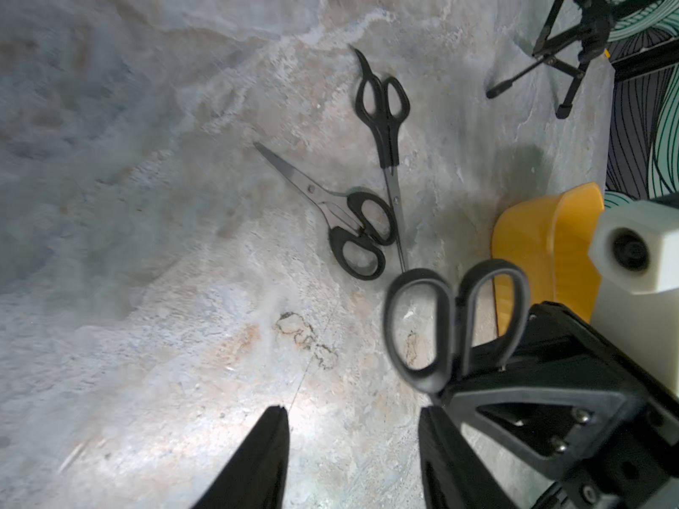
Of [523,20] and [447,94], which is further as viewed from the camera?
[523,20]

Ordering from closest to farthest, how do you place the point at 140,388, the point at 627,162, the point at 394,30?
the point at 140,388, the point at 394,30, the point at 627,162

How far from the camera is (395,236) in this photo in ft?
0.729

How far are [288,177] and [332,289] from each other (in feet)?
0.252

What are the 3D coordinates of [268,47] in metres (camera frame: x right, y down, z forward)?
(-0.041, -0.114, 0.172)

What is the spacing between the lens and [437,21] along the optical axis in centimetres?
25.1

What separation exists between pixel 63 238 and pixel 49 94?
0.181 ft

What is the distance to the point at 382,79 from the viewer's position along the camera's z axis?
0.220 meters

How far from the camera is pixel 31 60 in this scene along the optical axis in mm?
121

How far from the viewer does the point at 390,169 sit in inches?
8.88

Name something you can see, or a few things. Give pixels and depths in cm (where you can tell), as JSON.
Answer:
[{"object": "storage box", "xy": [546, 247], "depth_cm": 25.7}, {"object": "table", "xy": [127, 264], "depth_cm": 14.0}, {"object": "large scissors", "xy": [454, 317]}]

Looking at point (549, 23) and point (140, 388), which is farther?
point (549, 23)

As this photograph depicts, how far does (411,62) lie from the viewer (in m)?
0.236

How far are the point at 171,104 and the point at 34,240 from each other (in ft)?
0.263

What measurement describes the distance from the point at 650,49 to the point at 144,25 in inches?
32.60

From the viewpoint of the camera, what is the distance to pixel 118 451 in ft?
0.458

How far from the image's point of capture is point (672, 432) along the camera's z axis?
120 millimetres

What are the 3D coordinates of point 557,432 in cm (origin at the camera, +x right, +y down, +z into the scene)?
(11.5, 8.8, 14.3)
